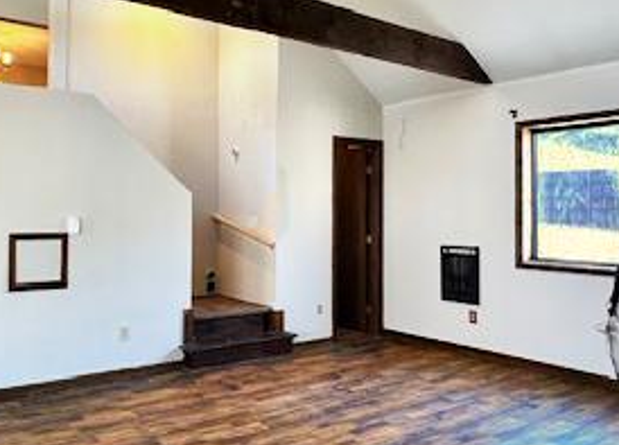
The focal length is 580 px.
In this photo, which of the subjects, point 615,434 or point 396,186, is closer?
point 615,434

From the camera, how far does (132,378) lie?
499 cm

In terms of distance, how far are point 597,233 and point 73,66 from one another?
5.24 metres

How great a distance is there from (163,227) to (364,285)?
285 centimetres

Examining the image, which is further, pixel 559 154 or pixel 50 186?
pixel 559 154

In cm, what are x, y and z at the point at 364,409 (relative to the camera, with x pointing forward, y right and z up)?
(442, 38, -140)

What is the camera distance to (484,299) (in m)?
6.15

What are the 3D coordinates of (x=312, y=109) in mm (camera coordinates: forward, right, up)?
(6536, -16, 1248)

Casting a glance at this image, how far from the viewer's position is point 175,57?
21.8 ft

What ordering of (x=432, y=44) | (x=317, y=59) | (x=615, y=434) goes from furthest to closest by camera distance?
(x=317, y=59) → (x=432, y=44) → (x=615, y=434)

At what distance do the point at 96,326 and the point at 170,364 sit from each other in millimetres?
843

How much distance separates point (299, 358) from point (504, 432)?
90.2 inches

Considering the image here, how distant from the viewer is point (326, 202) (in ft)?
21.8

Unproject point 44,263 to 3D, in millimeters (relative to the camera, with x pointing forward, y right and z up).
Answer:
(4534, -2194, -335)

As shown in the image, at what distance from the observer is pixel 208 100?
7.04m

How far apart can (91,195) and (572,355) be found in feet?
14.7

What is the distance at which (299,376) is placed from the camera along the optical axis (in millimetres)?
5265

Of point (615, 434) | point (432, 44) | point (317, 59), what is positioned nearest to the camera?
point (615, 434)

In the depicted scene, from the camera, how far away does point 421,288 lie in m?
6.72

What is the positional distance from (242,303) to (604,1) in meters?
4.22

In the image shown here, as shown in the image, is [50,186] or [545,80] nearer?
[50,186]

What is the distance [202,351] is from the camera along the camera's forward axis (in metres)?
5.40

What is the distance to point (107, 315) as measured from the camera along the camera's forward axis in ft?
16.1
